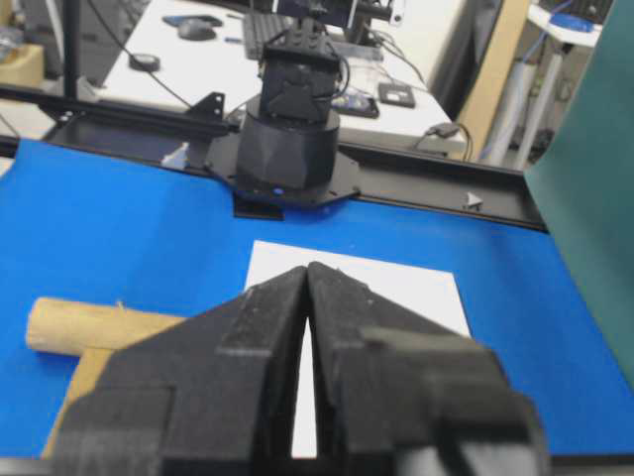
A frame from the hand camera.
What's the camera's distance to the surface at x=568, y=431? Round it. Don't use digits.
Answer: Fifty centimetres.
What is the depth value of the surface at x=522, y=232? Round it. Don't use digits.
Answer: Seventy-six centimetres.
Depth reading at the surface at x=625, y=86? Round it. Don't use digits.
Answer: Fifty-seven centimetres.
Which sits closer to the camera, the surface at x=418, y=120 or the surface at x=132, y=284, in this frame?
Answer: The surface at x=132, y=284.
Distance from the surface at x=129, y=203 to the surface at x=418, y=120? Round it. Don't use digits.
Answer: Sixty-three centimetres.
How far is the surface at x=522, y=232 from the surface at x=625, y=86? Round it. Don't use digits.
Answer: Twenty-three centimetres.
